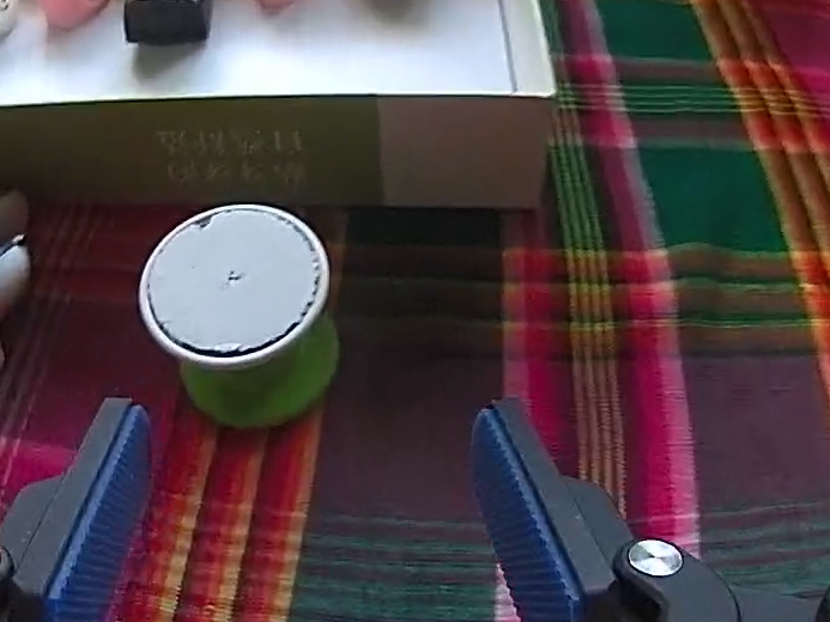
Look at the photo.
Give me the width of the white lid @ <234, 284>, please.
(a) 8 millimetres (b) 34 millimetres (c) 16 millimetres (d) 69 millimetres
(b)
